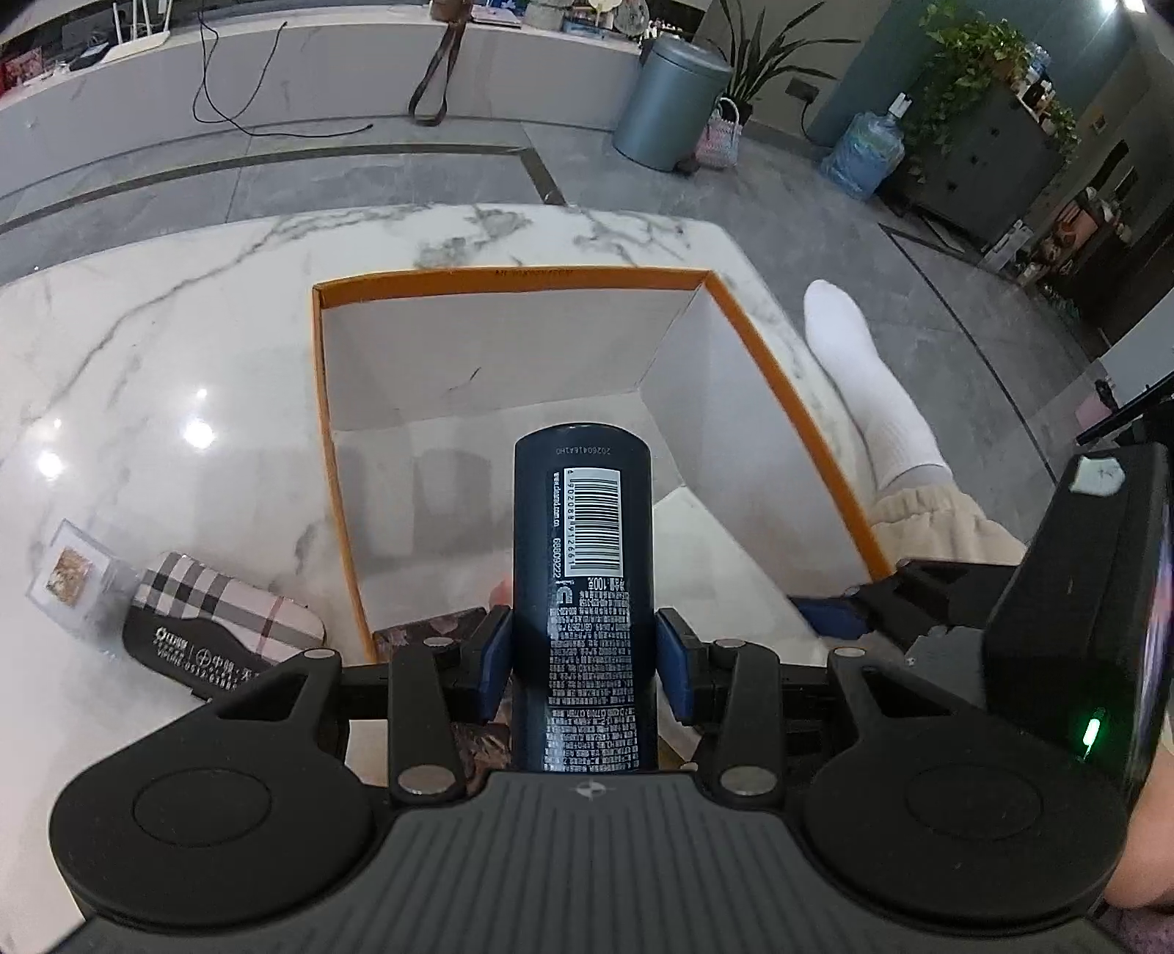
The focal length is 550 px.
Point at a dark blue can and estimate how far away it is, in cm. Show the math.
Location: (584, 588)
Edges: (513, 598), (653, 598)
Span in the image = 653 − 513 = 140 px
Real span ≈ 3.6 cm
Distance from the camera = focal length × real span ÷ span in the image = 550 × 3.6 ÷ 140 = 14.1 cm
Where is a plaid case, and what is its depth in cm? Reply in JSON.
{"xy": [226, 618], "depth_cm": 21.0}
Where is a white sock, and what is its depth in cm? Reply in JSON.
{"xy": [874, 390], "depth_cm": 44.3}
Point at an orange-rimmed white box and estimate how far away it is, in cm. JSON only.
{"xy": [514, 277], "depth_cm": 24.4}
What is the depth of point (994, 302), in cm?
215.5
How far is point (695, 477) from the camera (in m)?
0.349
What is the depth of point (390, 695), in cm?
8.0
